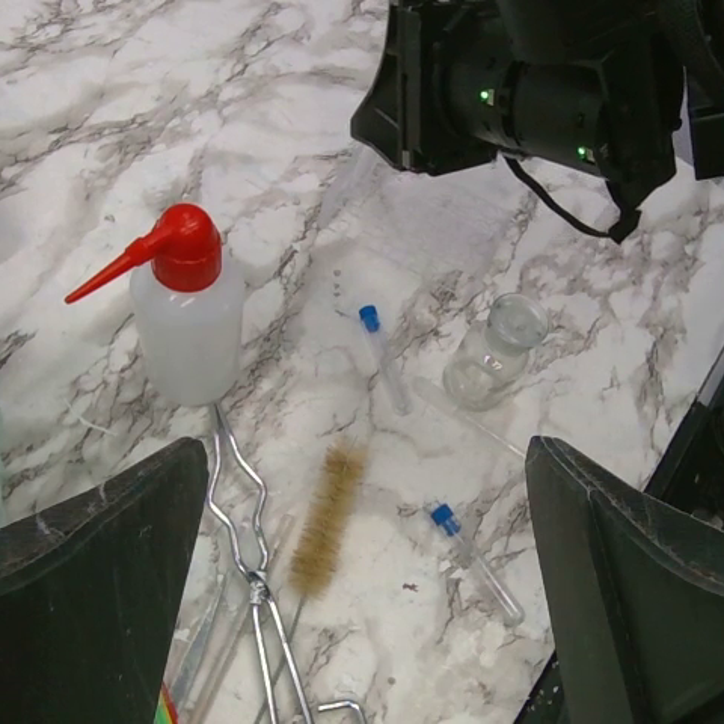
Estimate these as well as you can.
> If the hand keeps moving straight where it points, how far until the fingertips are level with the blue cap located at (441,513)?
a: 7.2 cm
b: 11.4 cm
b: 11.4 cm
> If the gripper moves 40 cm in the direction it points, is it still short of the bottle located at (486,368), or not?
a: No
b: Yes
a: No
> How far the fingers are from the brown bristle brush located at (312,566)?
a: 25.7 cm
b: 12.0 cm
c: 55.3 cm
d: 5.6 cm
a: 25.7 cm
> How much left-right adjustment before the fingers are lined up with the bottle located at (486,368)?
a: 6.3 cm right
b: 6.3 cm left
a: 6.3 cm right
